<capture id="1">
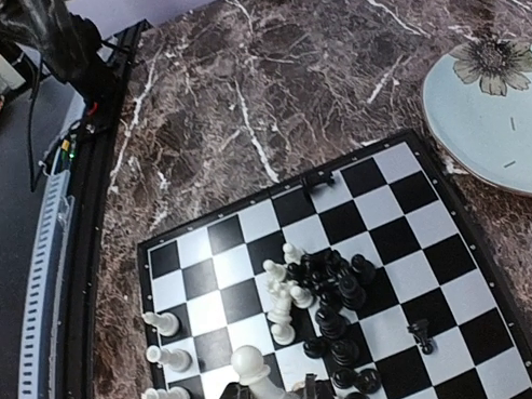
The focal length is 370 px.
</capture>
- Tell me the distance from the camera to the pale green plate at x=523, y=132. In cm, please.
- I'd say 27.8 centimetres.
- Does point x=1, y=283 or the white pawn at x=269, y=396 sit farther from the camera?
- I'd go with point x=1, y=283.
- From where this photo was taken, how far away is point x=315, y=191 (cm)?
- Maybe 31.2 centimetres.
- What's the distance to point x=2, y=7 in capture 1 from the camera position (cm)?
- 8.9 centimetres, roughly.
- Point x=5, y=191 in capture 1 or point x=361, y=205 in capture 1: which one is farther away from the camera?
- Point x=5, y=191 in capture 1, I'd say.
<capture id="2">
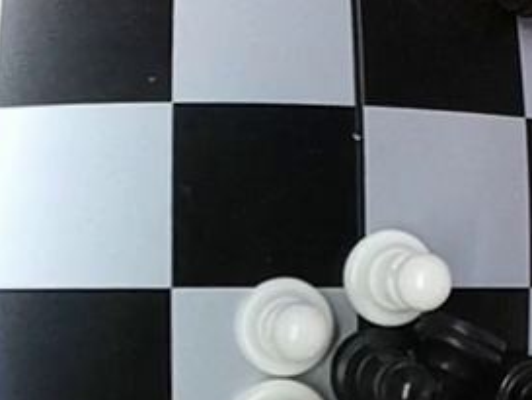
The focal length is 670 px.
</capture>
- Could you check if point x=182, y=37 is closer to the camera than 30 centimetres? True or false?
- True
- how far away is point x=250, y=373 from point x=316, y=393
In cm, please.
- Around 1.2 centimetres, point to point.
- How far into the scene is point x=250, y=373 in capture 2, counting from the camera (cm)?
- Roughly 10.9 centimetres from the viewpoint.
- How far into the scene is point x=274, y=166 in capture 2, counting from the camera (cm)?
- Looks like 11.3 centimetres.
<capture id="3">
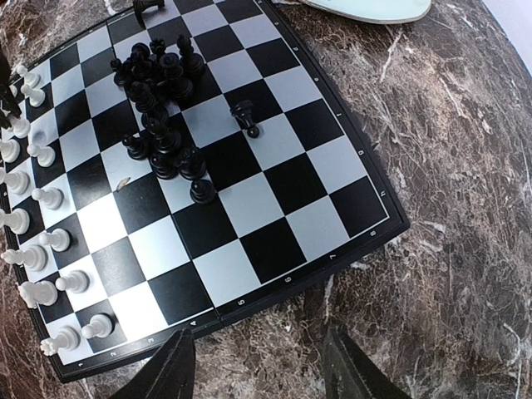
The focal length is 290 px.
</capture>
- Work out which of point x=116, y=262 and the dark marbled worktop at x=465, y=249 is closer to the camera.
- Point x=116, y=262.
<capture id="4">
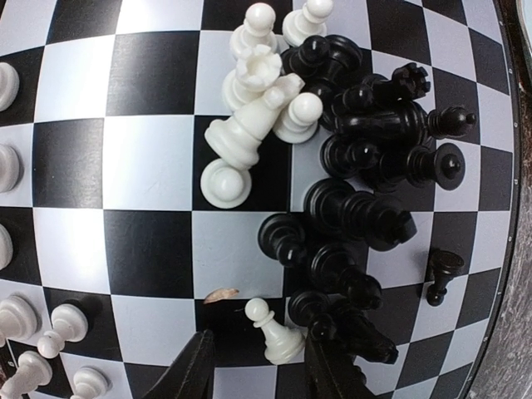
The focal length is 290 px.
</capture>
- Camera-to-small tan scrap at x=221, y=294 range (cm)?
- I'd estimate 9.6 centimetres.
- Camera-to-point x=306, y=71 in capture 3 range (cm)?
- It's about 19.4 centimetres away.
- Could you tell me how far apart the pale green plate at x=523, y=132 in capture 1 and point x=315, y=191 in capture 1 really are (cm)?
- Just about 20.2 centimetres.
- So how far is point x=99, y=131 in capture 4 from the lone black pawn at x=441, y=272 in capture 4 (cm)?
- Estimated: 13.8 centimetres.
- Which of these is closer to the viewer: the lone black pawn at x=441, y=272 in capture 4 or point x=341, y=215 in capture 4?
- Point x=341, y=215 in capture 4 is nearer.
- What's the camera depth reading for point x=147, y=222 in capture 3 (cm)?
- Its depth is about 17.1 centimetres.
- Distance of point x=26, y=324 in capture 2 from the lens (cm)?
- Depth: 10.6 centimetres.
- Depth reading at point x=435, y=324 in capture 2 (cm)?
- Somewhere near 10.1 centimetres.
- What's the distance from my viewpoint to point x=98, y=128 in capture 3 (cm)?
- About 18.1 centimetres.
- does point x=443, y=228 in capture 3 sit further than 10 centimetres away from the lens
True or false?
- True
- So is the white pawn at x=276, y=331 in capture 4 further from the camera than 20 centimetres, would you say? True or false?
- False
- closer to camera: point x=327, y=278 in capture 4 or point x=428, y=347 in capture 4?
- Point x=327, y=278 in capture 4 is the nearer one.
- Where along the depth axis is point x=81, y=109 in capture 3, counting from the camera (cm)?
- Approximately 18.3 centimetres.
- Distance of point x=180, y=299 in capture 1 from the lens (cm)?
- I'd estimate 30.1 centimetres.
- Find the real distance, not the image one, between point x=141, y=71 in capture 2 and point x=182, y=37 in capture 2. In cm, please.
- Looks like 0.9 centimetres.
